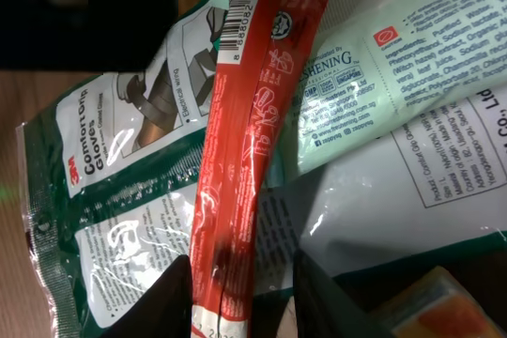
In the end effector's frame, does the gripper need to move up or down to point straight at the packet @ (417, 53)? up
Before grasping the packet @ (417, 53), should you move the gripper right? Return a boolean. true
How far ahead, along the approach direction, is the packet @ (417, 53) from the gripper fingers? 0.009 m
